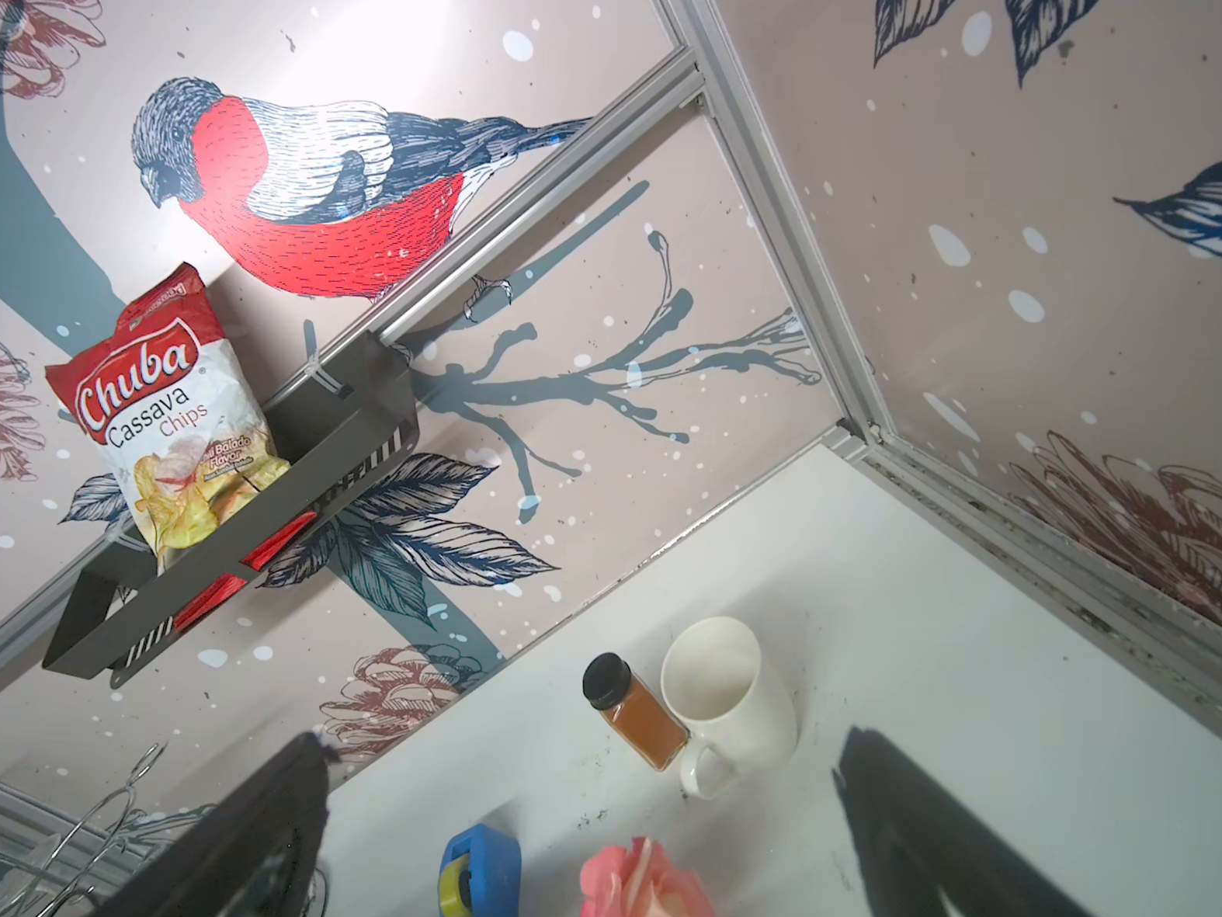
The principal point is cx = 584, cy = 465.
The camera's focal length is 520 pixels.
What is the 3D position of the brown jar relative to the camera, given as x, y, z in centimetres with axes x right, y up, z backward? (2.3, -17.8, -43.1)
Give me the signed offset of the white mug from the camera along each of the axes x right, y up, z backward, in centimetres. (11.0, -16.7, -43.7)
